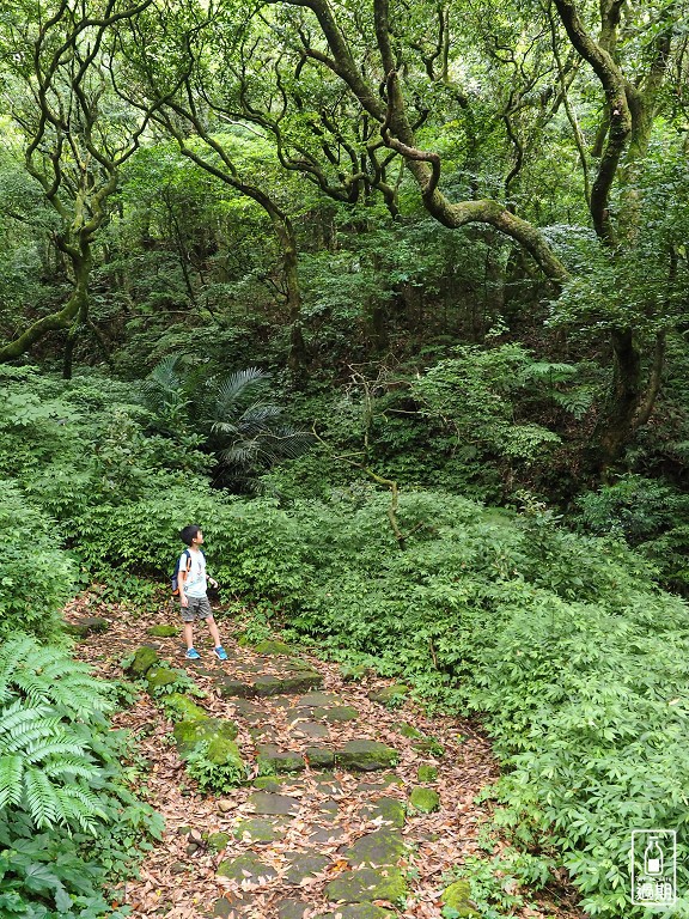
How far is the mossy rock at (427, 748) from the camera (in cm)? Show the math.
Opposite edges: (414, 741), (444, 752)
Real size ≈ 27.8 cm
Apparent size = √((444 - 414)² + (752 - 741)²) = 32 px
Focal length ≈ 570 px
Distance from the camera = focal length · real size / apparent size = 570 · 27.8 / 32 = 495.2 cm
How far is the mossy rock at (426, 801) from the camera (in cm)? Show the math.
Opposite edges: (409, 800), (439, 800)
Real size ≈ 22.4 cm
Apparent size = 439 - 409 = 30 px
Distance from the camera = focal length · real size / apparent size = 570 · 22.4 / 30 = 425.6 cm
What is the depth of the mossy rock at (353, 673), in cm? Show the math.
Opposite edges: (341, 675), (369, 672)
Real size ≈ 30.0 cm
Apparent size = √((369 - 341)² + (675 - 672)²) = 28 px
Distance from the camera = focal length · real size / apparent size = 570 · 30.0 / 28 = 610.7 cm
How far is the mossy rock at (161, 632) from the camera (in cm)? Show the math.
Opposite edges: (147, 630), (179, 631)
Real size ≈ 34.9 cm
Apparent size = √((179 - 147)² + (631 - 630)²) = 32 px
Distance from the camera = focal length · real size / apparent size = 570 · 34.9 / 32 = 621.7 cm
